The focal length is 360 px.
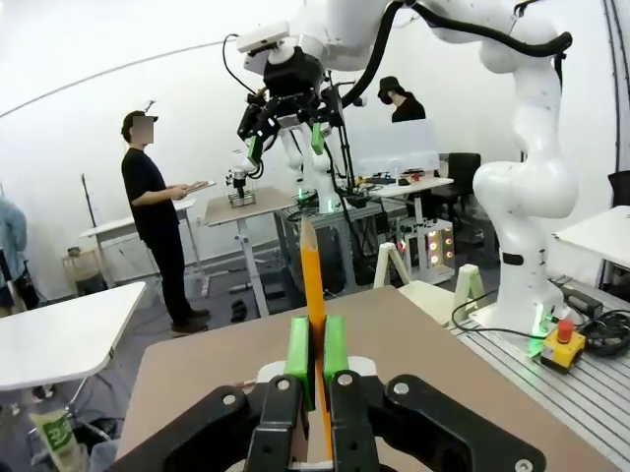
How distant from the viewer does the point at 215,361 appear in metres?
0.651

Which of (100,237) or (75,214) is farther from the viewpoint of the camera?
(75,214)

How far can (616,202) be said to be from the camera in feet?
5.321

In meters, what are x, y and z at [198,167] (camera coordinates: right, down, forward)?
(-1.382, -0.891, 3.911)

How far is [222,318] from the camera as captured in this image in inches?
115.75

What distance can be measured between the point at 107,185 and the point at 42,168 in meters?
0.952

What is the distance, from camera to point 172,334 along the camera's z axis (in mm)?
2760

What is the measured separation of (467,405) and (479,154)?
3.498 metres

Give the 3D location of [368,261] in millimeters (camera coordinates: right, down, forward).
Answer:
(431, 140, 3003)

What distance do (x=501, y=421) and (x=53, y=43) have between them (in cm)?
515.5

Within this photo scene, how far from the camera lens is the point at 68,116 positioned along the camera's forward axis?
10.884 ft

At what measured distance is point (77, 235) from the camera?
12.001 feet

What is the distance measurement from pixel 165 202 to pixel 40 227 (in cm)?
262.3

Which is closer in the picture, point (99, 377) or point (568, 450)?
point (568, 450)

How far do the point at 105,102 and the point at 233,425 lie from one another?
14.687 feet

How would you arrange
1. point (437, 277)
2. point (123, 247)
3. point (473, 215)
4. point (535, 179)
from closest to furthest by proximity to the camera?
point (535, 179) → point (437, 277) → point (473, 215) → point (123, 247)

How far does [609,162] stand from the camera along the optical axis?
162.4 cm

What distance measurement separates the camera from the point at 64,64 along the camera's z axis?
314.0 cm

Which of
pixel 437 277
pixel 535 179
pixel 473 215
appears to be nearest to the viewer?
pixel 535 179

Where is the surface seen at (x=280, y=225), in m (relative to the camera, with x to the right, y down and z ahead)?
(-0.340, -0.170, 3.196)

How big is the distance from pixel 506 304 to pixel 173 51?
13.898 feet

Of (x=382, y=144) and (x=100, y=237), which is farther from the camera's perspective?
(x=100, y=237)

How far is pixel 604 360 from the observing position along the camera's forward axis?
56.7 cm
